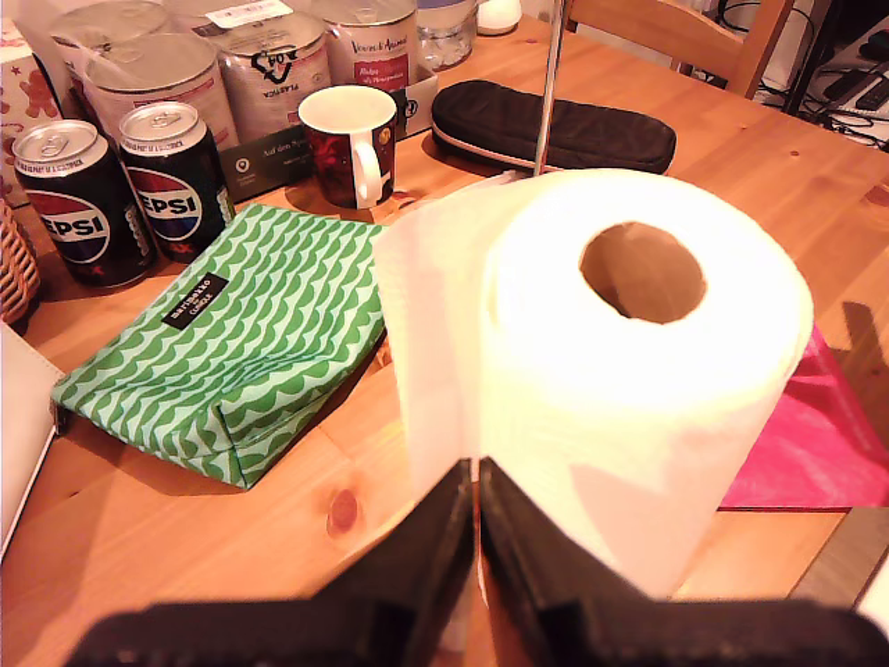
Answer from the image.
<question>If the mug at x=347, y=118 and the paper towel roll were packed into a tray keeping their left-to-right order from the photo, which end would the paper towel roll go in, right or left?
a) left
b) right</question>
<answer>b</answer>
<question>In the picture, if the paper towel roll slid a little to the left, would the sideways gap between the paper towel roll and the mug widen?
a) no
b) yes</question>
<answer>a</answer>
